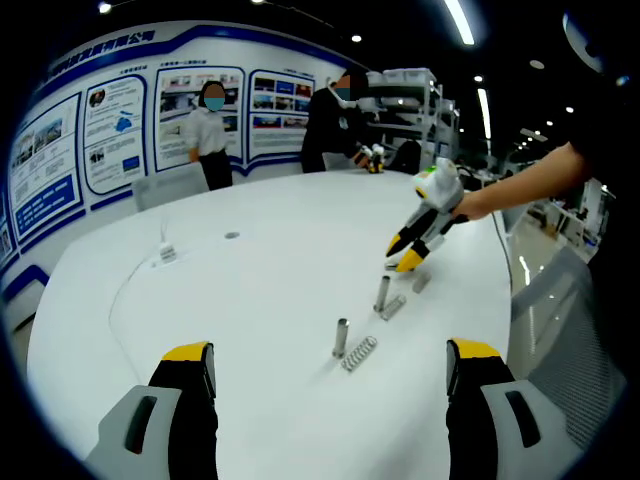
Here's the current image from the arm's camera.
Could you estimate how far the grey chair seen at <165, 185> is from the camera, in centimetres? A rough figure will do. About 151 centimetres from the camera.
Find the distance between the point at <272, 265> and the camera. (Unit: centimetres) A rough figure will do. Estimated at 38 centimetres.
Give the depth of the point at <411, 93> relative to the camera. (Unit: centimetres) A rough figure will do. Estimated at 194 centimetres.
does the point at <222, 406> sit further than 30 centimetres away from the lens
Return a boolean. false
